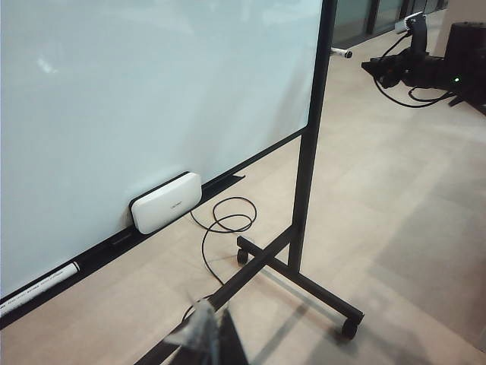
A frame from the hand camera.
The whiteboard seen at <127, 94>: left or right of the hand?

left

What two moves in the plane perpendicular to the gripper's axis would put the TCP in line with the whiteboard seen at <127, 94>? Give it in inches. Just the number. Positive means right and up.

[-6.2, -1.6]

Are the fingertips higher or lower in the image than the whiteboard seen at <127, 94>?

lower

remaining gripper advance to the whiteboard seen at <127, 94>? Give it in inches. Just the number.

15.6

